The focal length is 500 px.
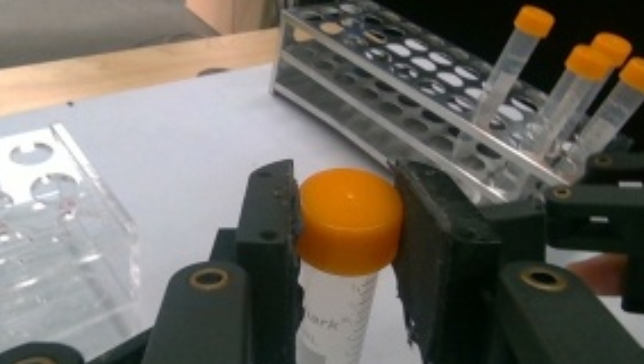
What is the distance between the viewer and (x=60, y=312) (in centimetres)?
18.7

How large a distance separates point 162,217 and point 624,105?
279 millimetres

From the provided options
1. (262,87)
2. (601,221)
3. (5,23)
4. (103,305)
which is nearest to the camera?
(601,221)

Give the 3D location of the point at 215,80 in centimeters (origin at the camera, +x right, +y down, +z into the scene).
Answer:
(-9.3, -8.7, 42.4)

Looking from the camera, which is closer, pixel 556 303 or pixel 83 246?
pixel 556 303

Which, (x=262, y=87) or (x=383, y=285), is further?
(x=262, y=87)

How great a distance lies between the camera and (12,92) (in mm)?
381

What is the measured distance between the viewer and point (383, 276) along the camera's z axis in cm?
29.1

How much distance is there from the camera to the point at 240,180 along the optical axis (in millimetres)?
330

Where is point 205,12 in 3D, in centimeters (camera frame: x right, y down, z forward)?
(-50.7, -73.7, 214.2)

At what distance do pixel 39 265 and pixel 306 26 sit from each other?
27.1 centimetres

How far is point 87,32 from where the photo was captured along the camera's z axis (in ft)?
6.159

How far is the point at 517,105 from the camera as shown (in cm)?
34.8

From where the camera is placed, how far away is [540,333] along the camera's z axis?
2.38 inches

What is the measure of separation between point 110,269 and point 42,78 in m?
0.295

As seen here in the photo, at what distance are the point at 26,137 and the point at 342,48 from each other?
221mm

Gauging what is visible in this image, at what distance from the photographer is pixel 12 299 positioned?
0.167 metres

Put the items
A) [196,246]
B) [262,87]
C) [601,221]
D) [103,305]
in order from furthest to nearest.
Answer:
1. [262,87]
2. [196,246]
3. [103,305]
4. [601,221]

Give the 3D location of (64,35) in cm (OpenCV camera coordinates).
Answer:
(-97.7, -55.7, 182.9)

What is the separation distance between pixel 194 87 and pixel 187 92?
0.035 ft

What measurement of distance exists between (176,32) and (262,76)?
1.780 metres

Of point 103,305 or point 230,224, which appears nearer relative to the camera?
point 103,305

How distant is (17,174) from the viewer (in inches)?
7.50
